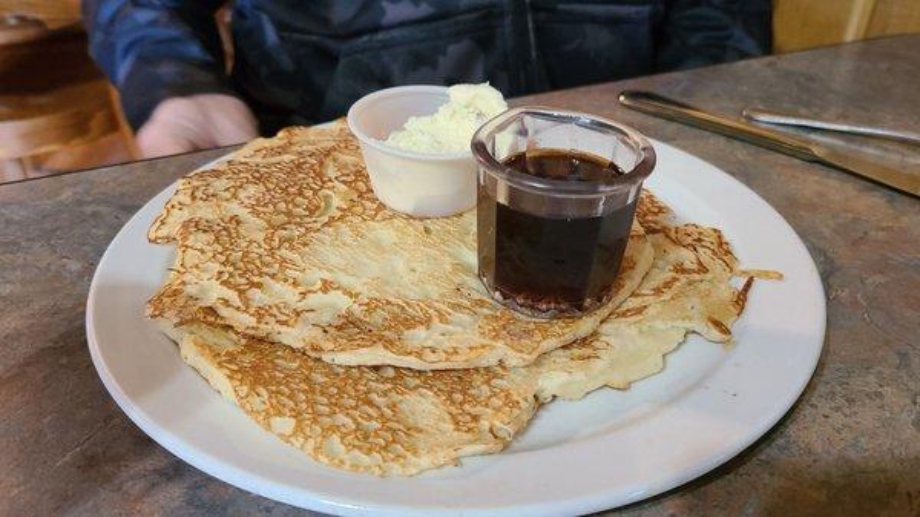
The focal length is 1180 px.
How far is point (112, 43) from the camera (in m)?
0.67
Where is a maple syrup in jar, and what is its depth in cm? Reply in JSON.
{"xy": [555, 209], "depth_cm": 40.3}
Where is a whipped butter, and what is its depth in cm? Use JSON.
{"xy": [450, 121], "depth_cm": 45.2}
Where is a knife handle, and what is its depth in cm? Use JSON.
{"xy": [716, 123], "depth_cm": 59.0}
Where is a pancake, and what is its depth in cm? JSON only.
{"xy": [468, 396], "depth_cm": 38.4}
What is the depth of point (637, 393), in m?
0.40
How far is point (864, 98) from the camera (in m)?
0.67
